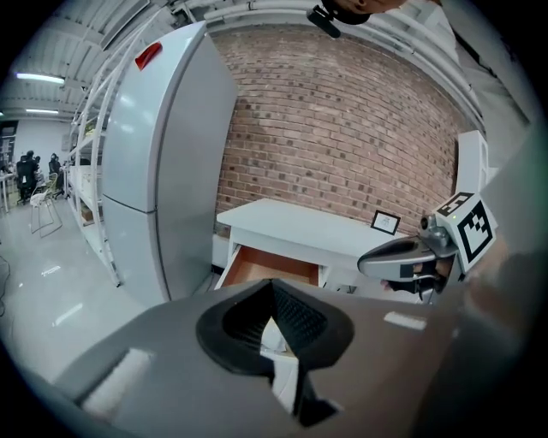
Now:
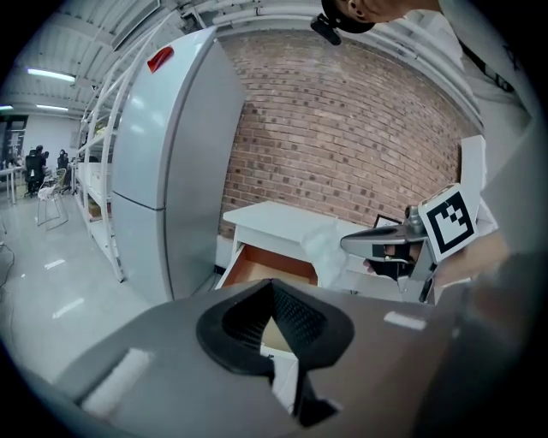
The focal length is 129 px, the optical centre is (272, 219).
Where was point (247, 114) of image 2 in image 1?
[240, 109]
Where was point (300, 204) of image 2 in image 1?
[296, 201]
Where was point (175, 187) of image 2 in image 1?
[167, 188]
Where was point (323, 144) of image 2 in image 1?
[319, 139]
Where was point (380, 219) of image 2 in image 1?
[379, 215]
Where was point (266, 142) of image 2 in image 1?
[261, 138]
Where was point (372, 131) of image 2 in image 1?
[369, 126]
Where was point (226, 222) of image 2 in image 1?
[221, 223]
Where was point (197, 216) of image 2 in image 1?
[191, 217]
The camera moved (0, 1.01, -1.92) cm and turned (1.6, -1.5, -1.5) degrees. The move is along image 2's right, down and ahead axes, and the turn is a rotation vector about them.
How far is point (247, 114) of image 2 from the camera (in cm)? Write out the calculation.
Match in image 1: (240, 109)
Lens distortion: too large to triangulate
Depth ≈ 82.1 cm
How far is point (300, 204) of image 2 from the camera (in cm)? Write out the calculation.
Match in image 1: (296, 201)
Lens distortion: small
Without the rotation = (296, 201) rotated by (-1.6, 1.5, 1.5) degrees = (300, 205)
Parallax in y = 205 − 204 = 1 px, too small to triangulate
Depth ≈ 90.7 cm
